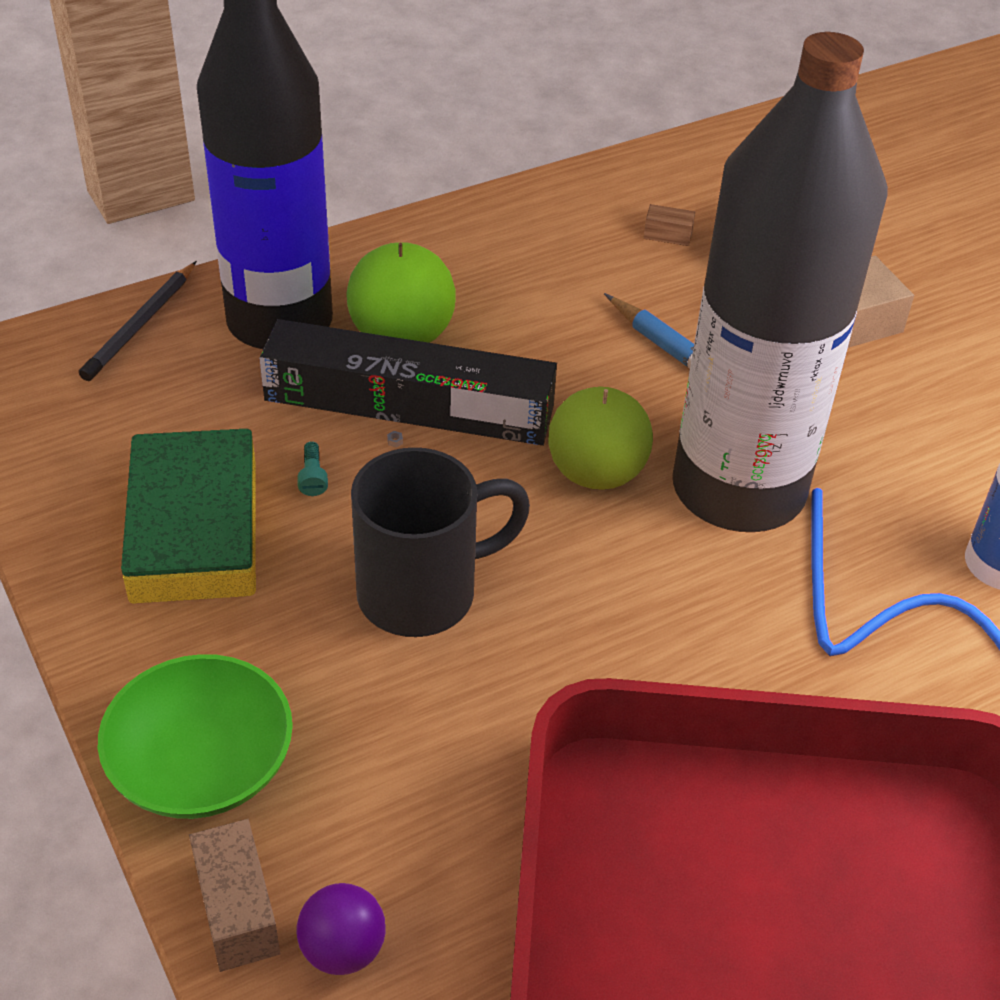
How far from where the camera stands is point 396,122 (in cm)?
254.4

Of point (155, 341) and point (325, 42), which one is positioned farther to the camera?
point (325, 42)

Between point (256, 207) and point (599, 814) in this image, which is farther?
point (256, 207)

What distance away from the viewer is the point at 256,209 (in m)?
0.96

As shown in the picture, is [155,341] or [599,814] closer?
[599,814]

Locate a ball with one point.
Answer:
(341, 929)

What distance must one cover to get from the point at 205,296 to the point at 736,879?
0.57m

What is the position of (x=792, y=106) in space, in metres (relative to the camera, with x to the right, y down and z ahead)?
(0.149, -0.200, 0.763)

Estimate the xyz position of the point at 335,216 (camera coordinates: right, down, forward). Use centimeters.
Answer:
(-25.8, -44.5, 235.4)

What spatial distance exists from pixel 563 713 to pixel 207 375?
1.257ft

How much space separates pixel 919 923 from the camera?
756 millimetres

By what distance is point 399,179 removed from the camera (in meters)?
2.43

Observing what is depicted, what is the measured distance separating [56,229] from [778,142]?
176.1 centimetres

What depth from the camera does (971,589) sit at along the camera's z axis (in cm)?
91.5

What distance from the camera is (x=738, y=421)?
2.881 feet

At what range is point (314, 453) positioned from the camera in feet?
3.14

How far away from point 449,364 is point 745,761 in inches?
12.92

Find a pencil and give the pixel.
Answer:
(134, 324)

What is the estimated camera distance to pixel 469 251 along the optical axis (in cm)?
113.1
